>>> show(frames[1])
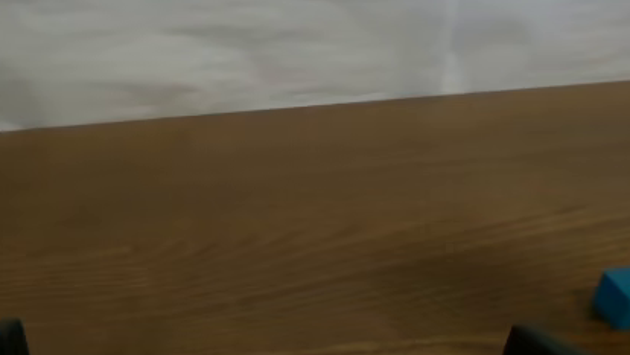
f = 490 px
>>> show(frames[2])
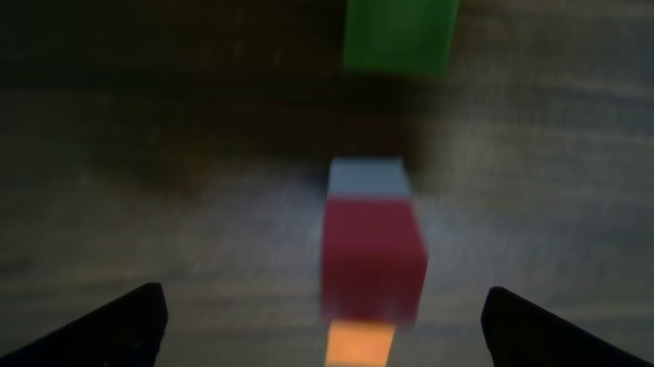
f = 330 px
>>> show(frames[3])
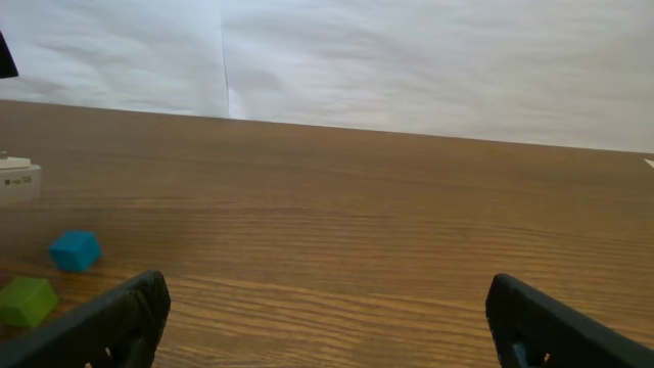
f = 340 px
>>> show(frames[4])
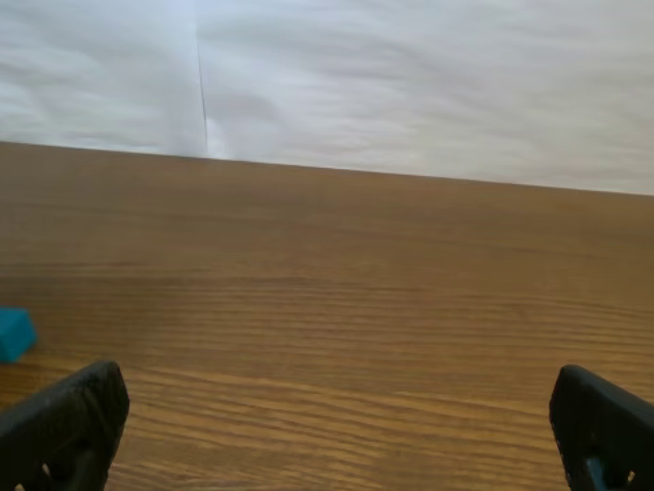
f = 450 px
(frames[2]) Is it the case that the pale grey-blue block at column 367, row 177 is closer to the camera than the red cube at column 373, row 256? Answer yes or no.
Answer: No.
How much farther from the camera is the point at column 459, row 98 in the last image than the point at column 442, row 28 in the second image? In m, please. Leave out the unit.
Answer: 0.491
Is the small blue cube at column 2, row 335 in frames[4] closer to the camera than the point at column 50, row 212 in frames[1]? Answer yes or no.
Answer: Yes.
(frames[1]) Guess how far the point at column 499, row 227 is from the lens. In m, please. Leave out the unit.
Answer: 0.420
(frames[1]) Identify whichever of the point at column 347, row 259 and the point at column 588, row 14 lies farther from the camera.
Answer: point at column 588, row 14
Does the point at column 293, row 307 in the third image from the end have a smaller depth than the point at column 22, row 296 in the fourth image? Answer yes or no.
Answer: Yes.
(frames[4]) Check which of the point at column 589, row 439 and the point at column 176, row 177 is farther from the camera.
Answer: point at column 176, row 177
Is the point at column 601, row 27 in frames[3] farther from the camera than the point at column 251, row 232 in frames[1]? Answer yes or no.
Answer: Yes.
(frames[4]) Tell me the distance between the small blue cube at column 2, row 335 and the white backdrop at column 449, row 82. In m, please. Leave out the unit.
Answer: 0.527
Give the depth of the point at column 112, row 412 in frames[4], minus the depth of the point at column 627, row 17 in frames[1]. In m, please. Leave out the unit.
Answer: -0.558
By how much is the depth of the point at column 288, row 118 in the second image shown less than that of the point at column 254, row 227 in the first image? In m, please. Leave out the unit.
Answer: 0.301
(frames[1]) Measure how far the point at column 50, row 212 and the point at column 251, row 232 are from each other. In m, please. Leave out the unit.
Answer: 0.190
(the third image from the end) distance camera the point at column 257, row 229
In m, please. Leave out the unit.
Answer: 0.139
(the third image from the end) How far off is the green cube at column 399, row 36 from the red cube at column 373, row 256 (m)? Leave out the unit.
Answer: 0.053
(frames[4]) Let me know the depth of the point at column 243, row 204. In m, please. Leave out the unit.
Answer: 0.533
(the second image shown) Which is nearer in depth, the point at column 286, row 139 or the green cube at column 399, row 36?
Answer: green cube at column 399, row 36
